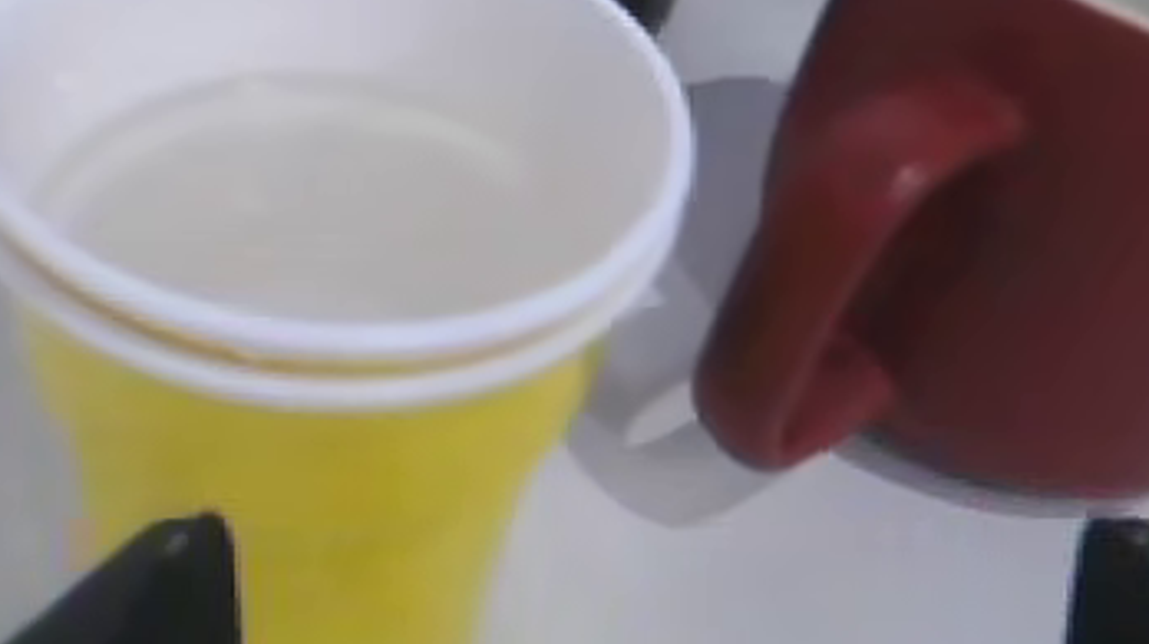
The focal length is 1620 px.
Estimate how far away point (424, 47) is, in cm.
18.9
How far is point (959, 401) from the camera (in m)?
0.23
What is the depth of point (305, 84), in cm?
18.7
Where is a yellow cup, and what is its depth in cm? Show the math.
Location: (364, 450)
Edge pixels: (47, 399), (680, 200)
Apparent size = √((680 − 47)² + (399 − 200)²) = 664 px
True size ≈ 6.2 cm
Depth = focal length × true size ÷ apparent size = 1620 × 6.2 ÷ 664 = 15.1 cm
